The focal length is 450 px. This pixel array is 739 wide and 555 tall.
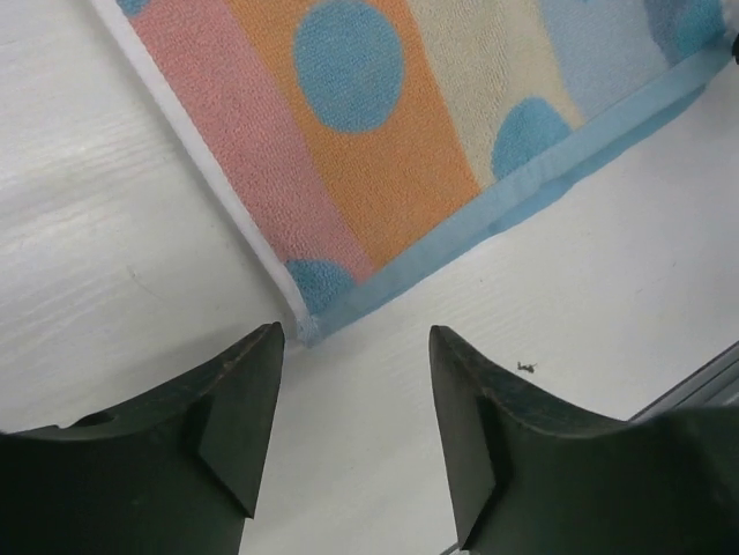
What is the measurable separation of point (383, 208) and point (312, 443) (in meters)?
0.10

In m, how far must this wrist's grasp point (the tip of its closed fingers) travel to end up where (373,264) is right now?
0.04

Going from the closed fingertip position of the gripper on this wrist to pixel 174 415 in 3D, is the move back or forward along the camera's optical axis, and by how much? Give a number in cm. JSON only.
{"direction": "back", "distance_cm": 7.3}

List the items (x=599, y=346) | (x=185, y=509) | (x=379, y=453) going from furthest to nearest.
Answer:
(x=599, y=346) → (x=379, y=453) → (x=185, y=509)

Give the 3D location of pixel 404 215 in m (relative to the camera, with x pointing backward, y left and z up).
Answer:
(-0.182, -0.013, 0.027)

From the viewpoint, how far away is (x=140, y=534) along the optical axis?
6.6 centimetres

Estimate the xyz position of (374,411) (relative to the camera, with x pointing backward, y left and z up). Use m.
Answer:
(-0.197, -0.001, -0.055)

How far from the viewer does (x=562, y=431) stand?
0.06 meters

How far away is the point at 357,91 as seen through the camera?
16.6 centimetres

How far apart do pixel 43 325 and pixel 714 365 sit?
0.36 m

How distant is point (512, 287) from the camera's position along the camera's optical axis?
0.21 meters

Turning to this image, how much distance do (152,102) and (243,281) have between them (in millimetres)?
66

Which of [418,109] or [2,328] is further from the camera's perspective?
[418,109]

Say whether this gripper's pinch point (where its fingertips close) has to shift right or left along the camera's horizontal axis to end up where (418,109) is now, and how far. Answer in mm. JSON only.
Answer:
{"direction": "right", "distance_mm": 24}

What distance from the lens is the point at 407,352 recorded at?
0.651 feet

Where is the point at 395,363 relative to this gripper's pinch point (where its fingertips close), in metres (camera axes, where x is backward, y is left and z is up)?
(-0.047, -0.016, -0.018)

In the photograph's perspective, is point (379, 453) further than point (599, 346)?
No

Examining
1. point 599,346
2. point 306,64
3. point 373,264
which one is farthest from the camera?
point 599,346

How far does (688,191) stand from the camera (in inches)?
9.93

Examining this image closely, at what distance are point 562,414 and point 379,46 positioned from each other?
14.5cm

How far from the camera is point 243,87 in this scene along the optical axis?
15.3cm

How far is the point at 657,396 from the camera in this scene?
0.27m

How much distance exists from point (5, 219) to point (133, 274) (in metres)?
0.04

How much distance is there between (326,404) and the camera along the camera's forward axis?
18.8cm

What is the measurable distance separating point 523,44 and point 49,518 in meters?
0.22

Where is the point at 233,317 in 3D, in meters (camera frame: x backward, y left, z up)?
(-0.167, 0.051, -0.012)

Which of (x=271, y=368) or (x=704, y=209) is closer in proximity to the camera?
(x=271, y=368)
